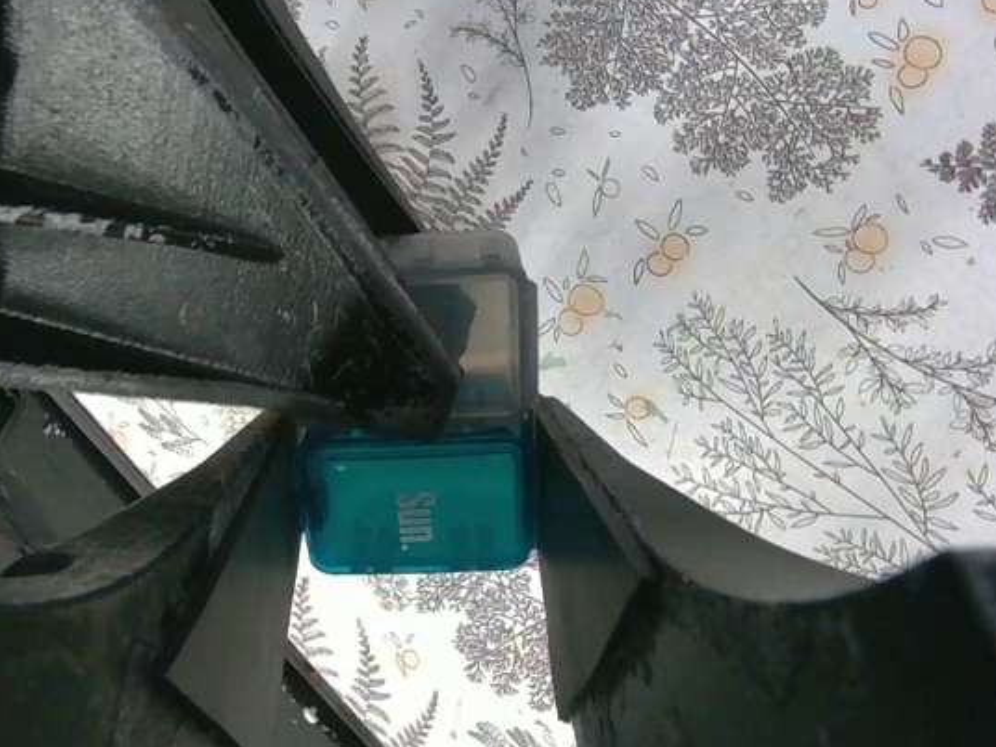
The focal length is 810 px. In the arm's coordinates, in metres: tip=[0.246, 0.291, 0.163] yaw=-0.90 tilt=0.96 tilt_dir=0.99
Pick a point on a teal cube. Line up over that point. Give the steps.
Teal cube: pixel (415, 510)
Spot straight below the gripper: (417, 412)
Gap right in the image: about 0.010 m
Gap up in the image: about -0.013 m
Image right, in the arm's axes = (cos(yaw), sin(yaw)) = (cos(-0.90), sin(-0.90)) = (0.622, -0.783)
Image up, in the arm's axes = (-sin(yaw), cos(yaw)) = (0.783, 0.622)
Move = gap right * image right + gap up * image up = 0.010 * (0.622, -0.783) + (-0.013) * (0.783, 0.622) = (-0.004, -0.016) m
New position = tip + move = (0.246, 0.291) + (-0.004, -0.016) = (0.242, 0.275) m
Length of the move = sqrt((-0.004)^2 + (-0.016)^2) = 0.016 m
Already lined up (within 0.02 m)? 0.016 < 0.02, so yes
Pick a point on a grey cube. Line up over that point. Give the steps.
Grey cube: pixel (497, 314)
Spot straight below the gripper: (417, 412)
Gap right in the image: about 0.023 m
Gap up in the image: about 0.018 m
Image right, in the arm's axes = (cos(yaw), sin(yaw)) = (cos(-0.90), sin(-0.90)) = (0.622, -0.783)
Image up, in the arm's axes = (-sin(yaw), cos(yaw)) = (0.783, 0.622)
Move = gap right * image right + gap up * image up = 0.023 * (0.622, -0.783) + 0.018 * (0.783, 0.622) = (0.028, -0.007) m
New position = tip + move = (0.246, 0.291) + (0.028, -0.007) = (0.274, 0.284) m
Length of the move = sqrt(0.028^2 + (-0.007)^2) = 0.029 m
Already lined up (within 0.02 m)? 0.029 >= 0.02, so no
